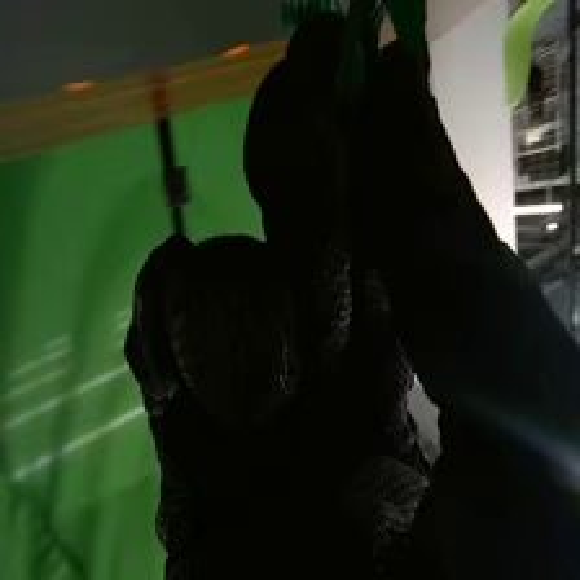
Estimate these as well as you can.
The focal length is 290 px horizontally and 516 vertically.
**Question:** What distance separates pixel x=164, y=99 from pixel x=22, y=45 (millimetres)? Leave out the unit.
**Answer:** 159

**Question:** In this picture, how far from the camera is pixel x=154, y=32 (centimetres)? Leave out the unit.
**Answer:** 24.5

